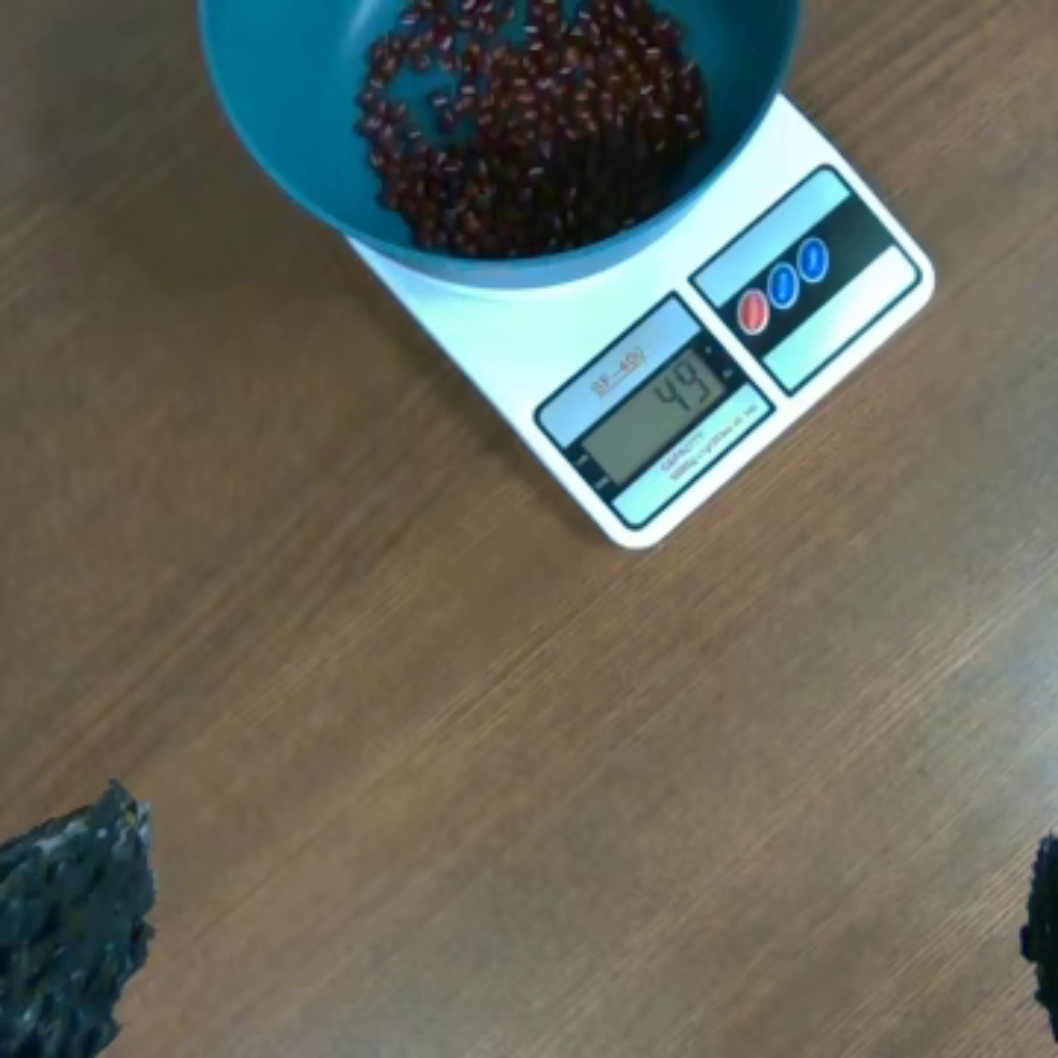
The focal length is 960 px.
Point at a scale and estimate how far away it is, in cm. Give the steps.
Location: (653, 365)
Edges: (495, 402), (812, 126)
Size in pixels = √((812 − 495)² + (402 − 126)²) = 420 px
True size ≈ 15.2 cm
Distance = focal length × true size ÷ size in pixels = 960 × 15.2 ÷ 420 = 34.7 cm
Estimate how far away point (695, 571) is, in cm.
34.7
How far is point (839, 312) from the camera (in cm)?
34.0
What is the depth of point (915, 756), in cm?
33.8
